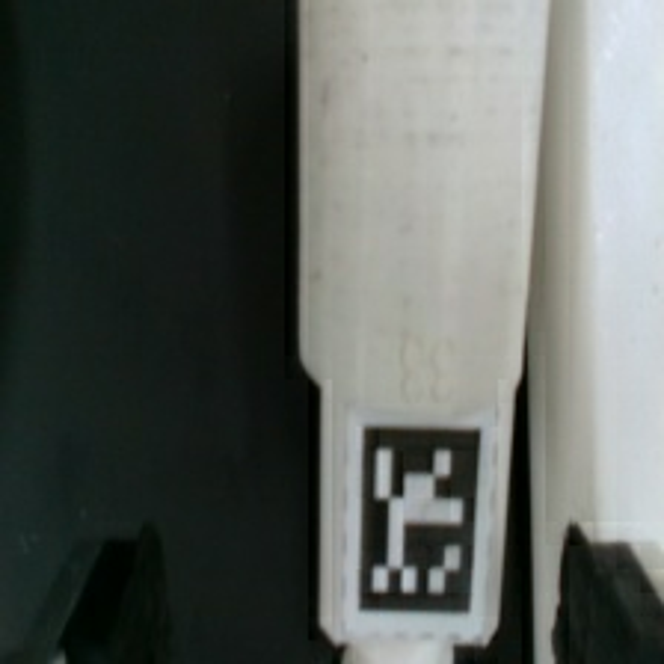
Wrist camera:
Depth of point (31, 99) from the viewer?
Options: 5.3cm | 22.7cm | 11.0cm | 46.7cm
11.0cm
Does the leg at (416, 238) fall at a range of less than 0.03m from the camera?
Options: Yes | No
No
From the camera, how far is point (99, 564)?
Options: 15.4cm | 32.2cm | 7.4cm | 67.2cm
7.4cm
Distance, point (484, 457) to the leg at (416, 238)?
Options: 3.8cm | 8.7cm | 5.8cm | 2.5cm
2.5cm
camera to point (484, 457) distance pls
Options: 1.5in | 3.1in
3.1in
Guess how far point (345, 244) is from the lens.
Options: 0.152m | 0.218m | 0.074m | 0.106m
0.074m
